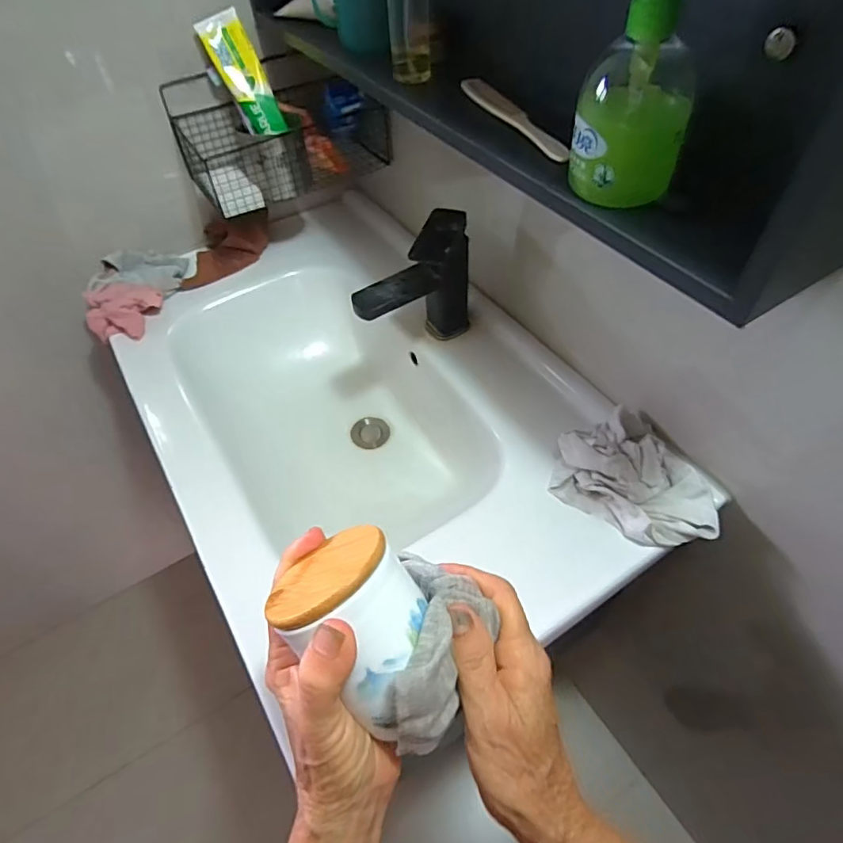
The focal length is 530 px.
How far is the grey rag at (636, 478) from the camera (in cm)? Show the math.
Opposite edges: (558, 439), (719, 531)
Actual size ~ 19.1 cm
Size in the image = sqrt((719 - 558)**2 + (531 - 439)**2) = 185 px
Depth = focal length * actual size / size in the image = 530 * 19.1 / 185 = 54.7 cm
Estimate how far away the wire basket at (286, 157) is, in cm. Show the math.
Opposite edges: (184, 166), (387, 109)
Actual size ~ 30.5 cm
Size in the image = sqrt((387 - 184)**2 + (166 - 109)**2) = 211 px
Depth = focal length * actual size / size in the image = 530 * 30.5 / 211 = 76.6 cm
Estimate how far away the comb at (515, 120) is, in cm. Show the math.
Opposite edges: (462, 80), (568, 160)
Actual size ~ 11.8 cm
Size in the image = sqrt((568 - 462)**2 + (160 - 80)**2) = 133 px
Depth = focal length * actual size / size in the image = 530 * 11.8 / 133 = 47.0 cm
